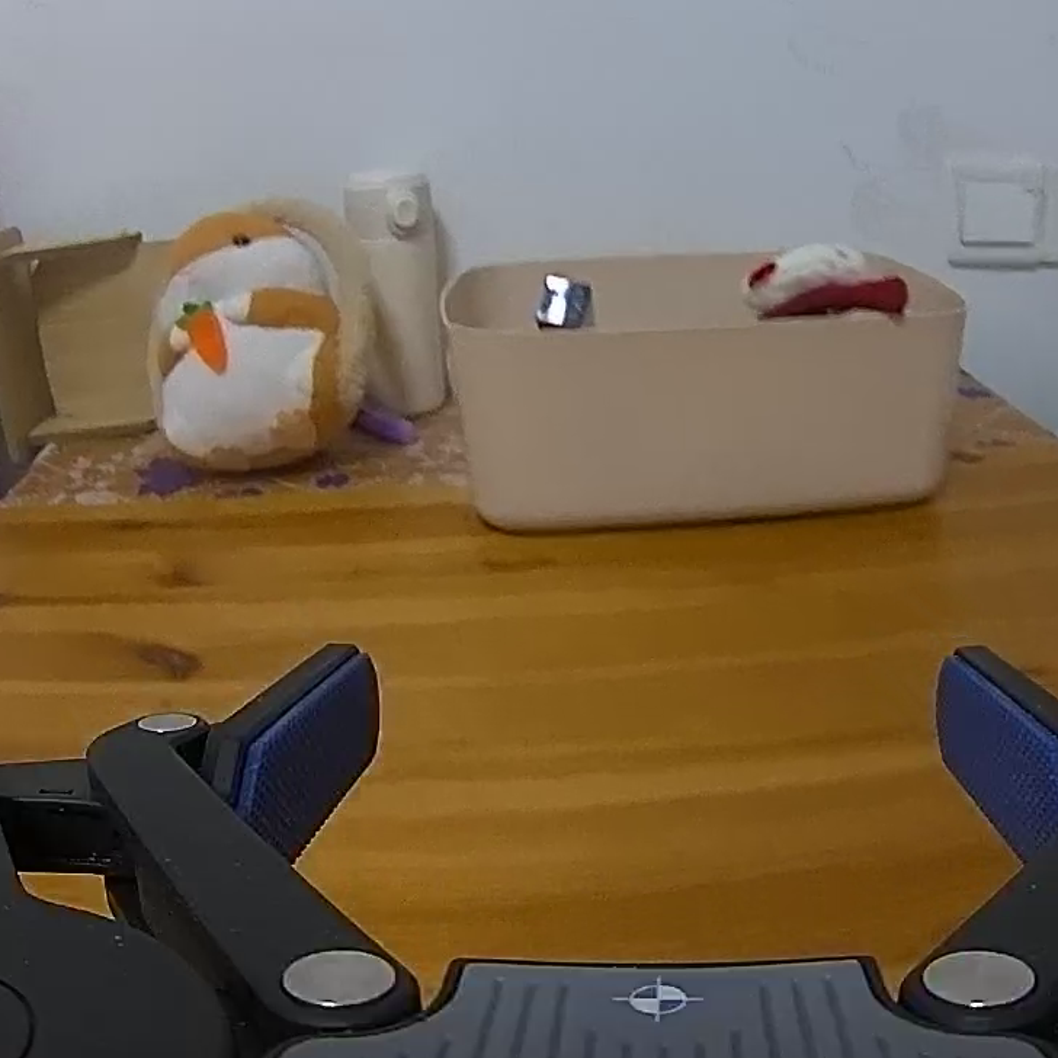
I'd like to know the width of the beige container. Answer in m. Just the number. 0.273
Could you tell me how far apart the beige container at (682, 406) and the hamster plush at (263, 314) really are, in m? Just the number. 0.280
Let me know the depth of the red-and-white soft toy. Answer in m. Just the number. 0.595
At what distance from the camera does the beige container appear, in m? Just the number. 0.567
